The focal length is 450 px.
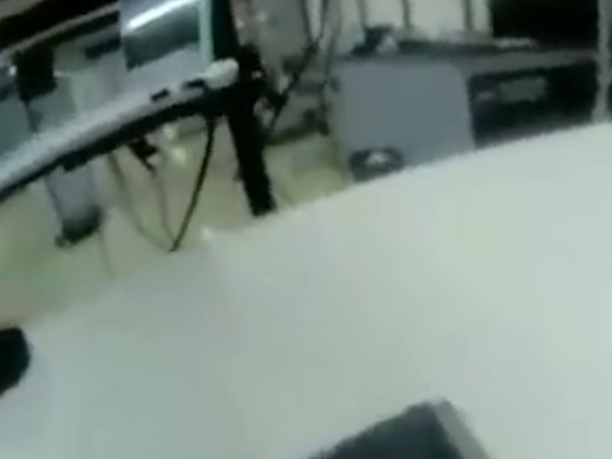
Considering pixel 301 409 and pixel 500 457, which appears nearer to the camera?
pixel 500 457

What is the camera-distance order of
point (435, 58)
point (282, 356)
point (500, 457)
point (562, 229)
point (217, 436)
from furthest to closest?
point (435, 58), point (562, 229), point (282, 356), point (217, 436), point (500, 457)

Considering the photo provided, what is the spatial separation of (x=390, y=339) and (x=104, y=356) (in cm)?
17.4

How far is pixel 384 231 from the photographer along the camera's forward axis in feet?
1.048

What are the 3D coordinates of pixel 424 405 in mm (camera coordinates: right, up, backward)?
(47, -71, -166)

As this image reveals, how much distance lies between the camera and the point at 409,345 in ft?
0.666

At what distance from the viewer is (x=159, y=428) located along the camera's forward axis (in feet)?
0.611

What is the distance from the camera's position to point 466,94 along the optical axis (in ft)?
6.031

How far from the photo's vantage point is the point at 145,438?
18.2cm

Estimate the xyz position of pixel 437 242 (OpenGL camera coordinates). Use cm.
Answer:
(8.8, -0.8, -29.1)

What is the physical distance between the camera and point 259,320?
0.250 m

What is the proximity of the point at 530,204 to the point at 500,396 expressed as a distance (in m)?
0.206

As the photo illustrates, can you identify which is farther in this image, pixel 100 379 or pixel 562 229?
pixel 562 229

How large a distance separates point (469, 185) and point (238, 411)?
281 mm

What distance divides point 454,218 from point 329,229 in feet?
0.308

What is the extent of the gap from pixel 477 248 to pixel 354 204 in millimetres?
131

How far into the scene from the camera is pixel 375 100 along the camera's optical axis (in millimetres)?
2407

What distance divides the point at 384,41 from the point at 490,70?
804 mm

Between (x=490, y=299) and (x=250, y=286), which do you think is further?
(x=250, y=286)

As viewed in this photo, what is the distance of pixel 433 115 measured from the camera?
81.33 inches

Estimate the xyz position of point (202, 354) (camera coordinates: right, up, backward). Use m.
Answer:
(-0.058, -0.066, -0.233)

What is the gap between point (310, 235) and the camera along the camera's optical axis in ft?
1.109

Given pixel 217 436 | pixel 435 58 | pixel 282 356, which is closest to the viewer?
pixel 217 436
